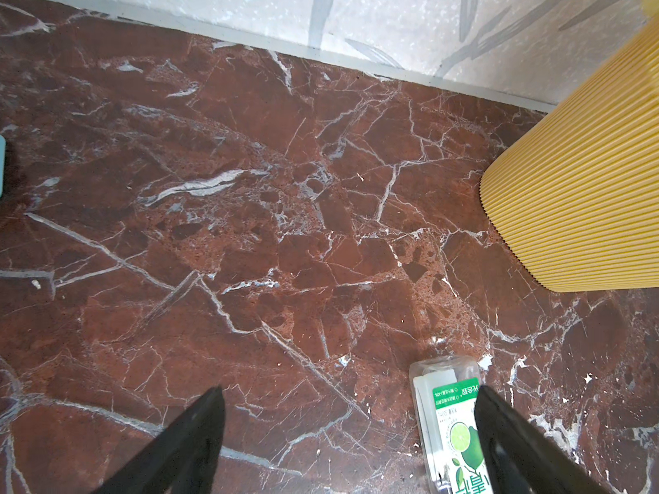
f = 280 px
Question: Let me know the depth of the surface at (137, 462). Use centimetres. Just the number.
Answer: 6.7

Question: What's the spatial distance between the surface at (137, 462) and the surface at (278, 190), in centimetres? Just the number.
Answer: 27.6

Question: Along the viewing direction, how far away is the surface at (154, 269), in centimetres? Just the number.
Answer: 27.8

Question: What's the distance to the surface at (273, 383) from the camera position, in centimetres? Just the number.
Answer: 27.2

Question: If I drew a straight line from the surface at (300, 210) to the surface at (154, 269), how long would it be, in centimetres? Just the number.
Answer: 15.2

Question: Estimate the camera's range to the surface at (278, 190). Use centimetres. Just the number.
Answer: 32.2

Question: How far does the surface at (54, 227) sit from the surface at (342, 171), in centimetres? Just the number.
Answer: 28.6

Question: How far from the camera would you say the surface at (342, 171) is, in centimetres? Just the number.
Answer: 34.4

